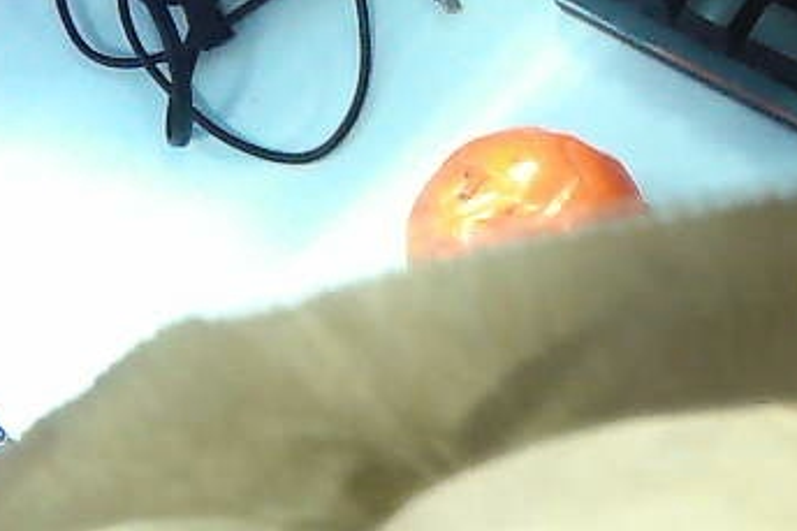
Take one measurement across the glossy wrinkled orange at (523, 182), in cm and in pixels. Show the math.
Physical size ≈ 6.6 cm
Opposite edges: (414, 208), (617, 161)
Size in pixels = sqrt((617 - 414)^2 + (208 - 161)^2) = 208 px
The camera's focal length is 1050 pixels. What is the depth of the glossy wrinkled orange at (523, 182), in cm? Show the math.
Distance from the camera = focal length * physical size / size in pixels = 1050 * 6.6 / 208 = 33.3 cm
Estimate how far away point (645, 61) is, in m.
0.387
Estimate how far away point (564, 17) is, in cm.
39.7
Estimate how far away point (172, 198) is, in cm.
42.9
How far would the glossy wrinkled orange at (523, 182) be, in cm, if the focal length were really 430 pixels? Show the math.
Distance from the camera = focal length * physical size / size in pixels = 430 * 6.6 / 208 = 13.6 cm
